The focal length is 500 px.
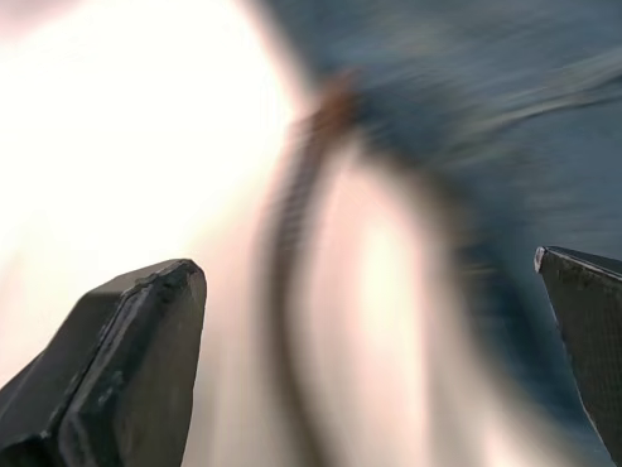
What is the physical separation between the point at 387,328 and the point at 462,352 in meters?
0.023

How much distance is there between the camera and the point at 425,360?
5.62 inches

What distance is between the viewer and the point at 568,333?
8.9cm

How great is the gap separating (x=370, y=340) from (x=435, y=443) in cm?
3.4

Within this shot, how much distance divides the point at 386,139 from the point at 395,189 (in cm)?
2.3

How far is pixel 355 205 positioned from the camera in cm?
17.4

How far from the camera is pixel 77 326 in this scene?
0.222ft

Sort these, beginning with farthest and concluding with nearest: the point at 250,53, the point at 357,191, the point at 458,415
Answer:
the point at 250,53 → the point at 357,191 → the point at 458,415

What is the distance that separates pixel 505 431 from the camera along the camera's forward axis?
129mm

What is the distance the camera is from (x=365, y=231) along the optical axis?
168mm

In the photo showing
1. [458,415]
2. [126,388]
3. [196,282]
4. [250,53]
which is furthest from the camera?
[250,53]

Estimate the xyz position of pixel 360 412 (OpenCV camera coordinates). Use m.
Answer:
(0.014, 0.049, 0.137)

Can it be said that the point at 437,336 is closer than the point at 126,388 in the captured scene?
No

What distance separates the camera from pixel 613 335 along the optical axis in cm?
7.3

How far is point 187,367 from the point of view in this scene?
88mm

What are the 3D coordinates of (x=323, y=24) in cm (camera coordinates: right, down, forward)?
(0.6, -9.9, 23.2)

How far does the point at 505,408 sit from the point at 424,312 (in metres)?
0.035

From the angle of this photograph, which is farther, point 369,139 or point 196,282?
point 369,139

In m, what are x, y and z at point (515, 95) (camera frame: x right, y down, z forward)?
(0.075, -0.051, 0.177)

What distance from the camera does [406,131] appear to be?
0.183 metres

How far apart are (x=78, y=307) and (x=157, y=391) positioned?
1.6 cm
